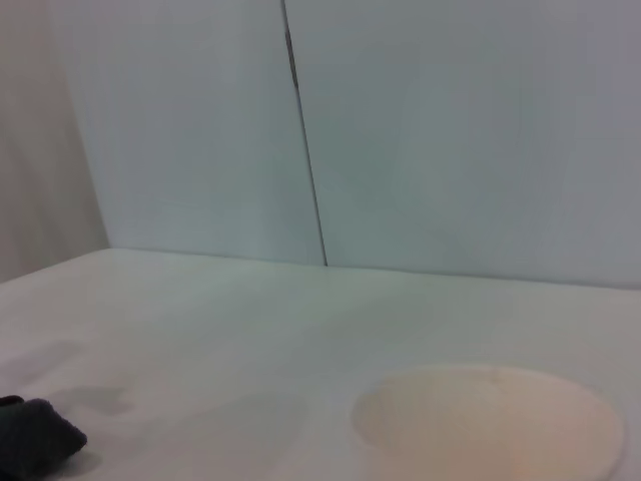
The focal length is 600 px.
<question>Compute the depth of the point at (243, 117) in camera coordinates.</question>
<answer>approximately 60.6 centimetres</answer>
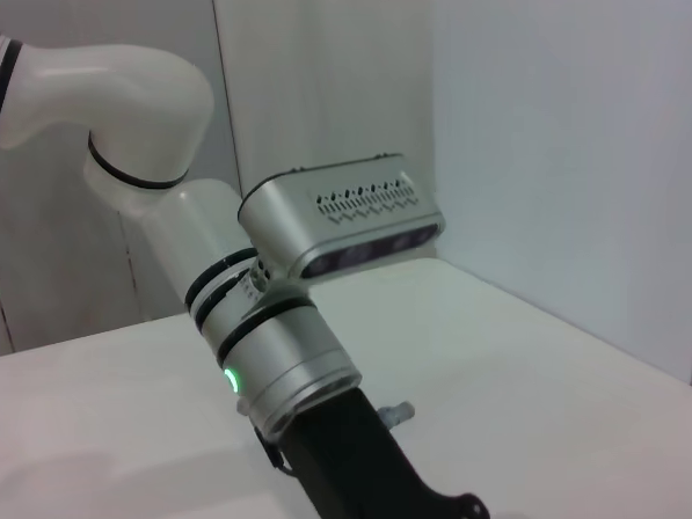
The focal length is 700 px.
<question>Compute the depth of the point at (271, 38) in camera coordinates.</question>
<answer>approximately 164.8 centimetres</answer>
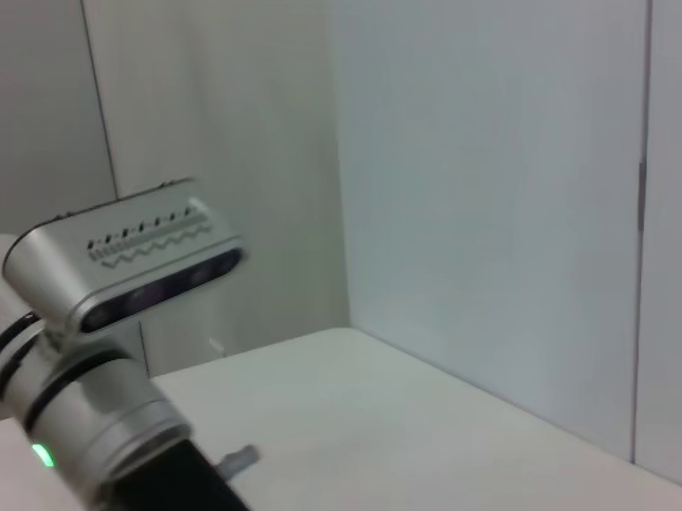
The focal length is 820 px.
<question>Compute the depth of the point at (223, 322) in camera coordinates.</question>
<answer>approximately 165.5 centimetres</answer>
